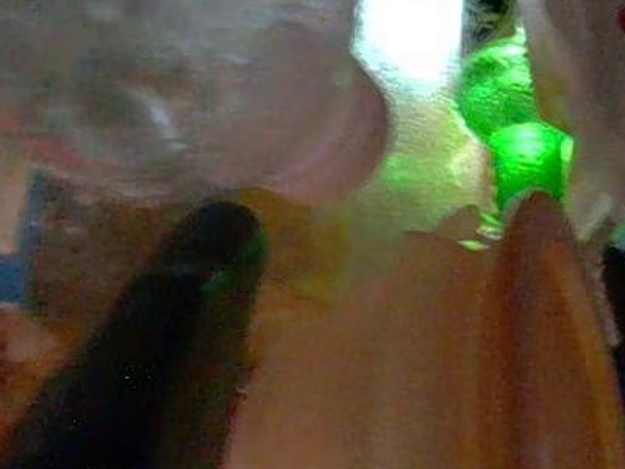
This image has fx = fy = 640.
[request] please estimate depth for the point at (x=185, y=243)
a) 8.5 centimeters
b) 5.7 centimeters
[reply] a) 8.5 centimeters
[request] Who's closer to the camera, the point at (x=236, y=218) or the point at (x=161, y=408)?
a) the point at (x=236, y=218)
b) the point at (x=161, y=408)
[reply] b) the point at (x=161, y=408)
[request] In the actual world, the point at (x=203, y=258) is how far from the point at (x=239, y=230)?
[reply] 1.2 centimeters
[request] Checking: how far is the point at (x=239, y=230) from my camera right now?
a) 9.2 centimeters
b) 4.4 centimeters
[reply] a) 9.2 centimeters
